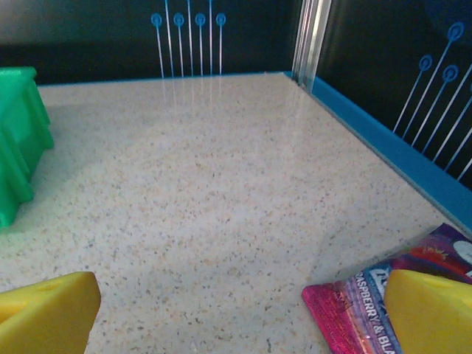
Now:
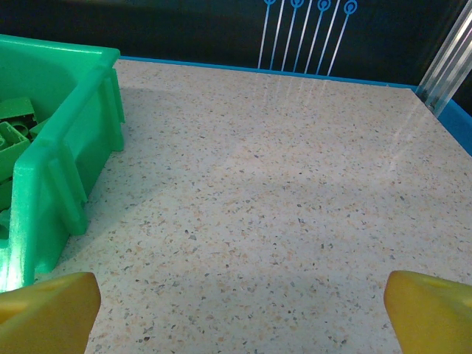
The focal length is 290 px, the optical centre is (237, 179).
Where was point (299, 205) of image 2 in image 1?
[197, 156]
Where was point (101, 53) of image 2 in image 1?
[20, 72]
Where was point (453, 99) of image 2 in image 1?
[316, 75]
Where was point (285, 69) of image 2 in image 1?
[185, 75]
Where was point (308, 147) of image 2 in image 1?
[203, 121]
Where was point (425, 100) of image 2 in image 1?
[297, 81]
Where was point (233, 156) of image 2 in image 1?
[145, 136]
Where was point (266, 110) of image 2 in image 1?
[169, 104]
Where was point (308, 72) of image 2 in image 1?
[204, 74]
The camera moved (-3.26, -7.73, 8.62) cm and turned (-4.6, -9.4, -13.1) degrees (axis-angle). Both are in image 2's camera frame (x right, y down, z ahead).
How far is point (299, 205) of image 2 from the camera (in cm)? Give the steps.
Match in image 1: (197, 156)
Lens distortion: small
Corrected for the turn = (197, 156) rotated by (4.6, 9.4, 13.1) degrees = (253, 130)
Shift in y = 130 - 205 = -75 px
Pixels from centre = 130 - 179 = -49 px
Depth = (focal length · move down - pixels from centre · move ahead) / shift = (290 · (-7.73) - (-49) · 8.62) / (-75) = (-2241.7 - (-422.38)) / (-75) = -1819.32 / (-75) = 24.3 cm
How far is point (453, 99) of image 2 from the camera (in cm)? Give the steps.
Match in image 1: (316, 75)
Lens distortion: small
Corrected for the turn = (316, 75) rotated by (4.6, 9.4, 13.1) degrees = (400, 69)
Shift in x = 400 - 453 = -53 px
Pixels from centre = 400 - 237 = 163 px
Depth = (focal length · move right - pixels from centre · move ahead) / shift = (290 · (-3.26) - 163 · 8.62) / (-53) = (-945.4 - 1405.06) / (-53) = -2350.46 / (-53) = 44.3 cm
